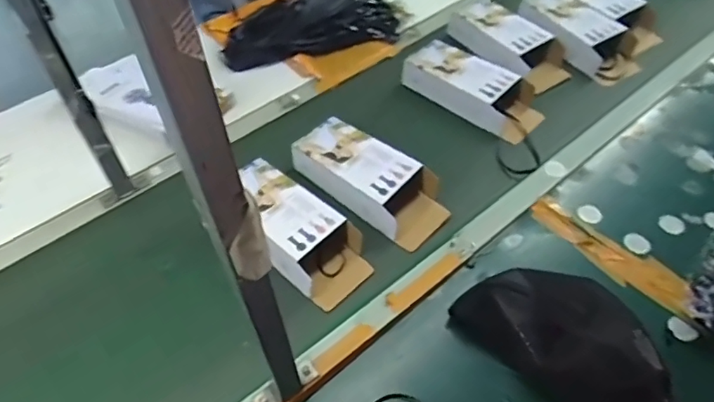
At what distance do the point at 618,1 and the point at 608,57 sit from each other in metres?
0.105

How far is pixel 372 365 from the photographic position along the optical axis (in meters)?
0.712

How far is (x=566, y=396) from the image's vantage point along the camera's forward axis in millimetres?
622

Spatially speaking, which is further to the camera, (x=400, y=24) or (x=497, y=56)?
(x=400, y=24)

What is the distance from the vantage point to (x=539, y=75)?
43.77 inches

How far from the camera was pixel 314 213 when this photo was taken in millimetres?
785

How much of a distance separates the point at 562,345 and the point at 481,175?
39.0 cm

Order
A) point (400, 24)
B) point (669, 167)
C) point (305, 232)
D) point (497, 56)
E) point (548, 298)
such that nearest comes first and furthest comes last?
point (548, 298)
point (305, 232)
point (669, 167)
point (497, 56)
point (400, 24)

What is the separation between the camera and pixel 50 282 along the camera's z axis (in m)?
0.781

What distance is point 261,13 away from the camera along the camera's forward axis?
1.143m

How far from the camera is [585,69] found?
1.038 meters

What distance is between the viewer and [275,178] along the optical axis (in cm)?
82.0

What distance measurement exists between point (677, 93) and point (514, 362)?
0.722 meters

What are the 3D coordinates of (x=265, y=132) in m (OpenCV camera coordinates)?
(-0.168, -0.127, 1.009)

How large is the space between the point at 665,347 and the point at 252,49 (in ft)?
3.051

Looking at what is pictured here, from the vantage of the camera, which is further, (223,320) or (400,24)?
(400,24)

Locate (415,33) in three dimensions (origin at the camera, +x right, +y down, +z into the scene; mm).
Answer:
(125, -356, 1160)

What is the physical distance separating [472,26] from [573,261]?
531 millimetres

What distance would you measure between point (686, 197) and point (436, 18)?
23.51 inches

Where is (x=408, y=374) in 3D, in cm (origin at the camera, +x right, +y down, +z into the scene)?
(6.5, 21.9, 69.0)

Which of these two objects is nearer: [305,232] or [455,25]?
[305,232]

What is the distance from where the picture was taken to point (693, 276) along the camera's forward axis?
2.345 feet

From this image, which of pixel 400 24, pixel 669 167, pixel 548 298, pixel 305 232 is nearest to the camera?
pixel 548 298
